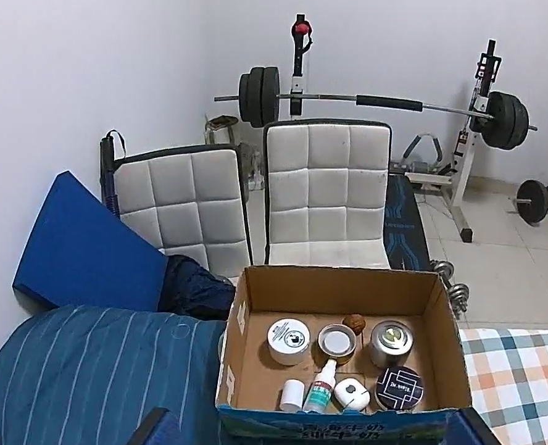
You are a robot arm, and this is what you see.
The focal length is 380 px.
silver tin position in the image = (392, 342)
camera-to-white spray bottle distance (cm) = 50.7
the plaid sheet camera depth (cm) = 49.6
depth of the point at (120, 378) (cm) = 56.1
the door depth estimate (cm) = no door in this image
the white round tin near (288, 340) z distance from camera (cm) = 56.6
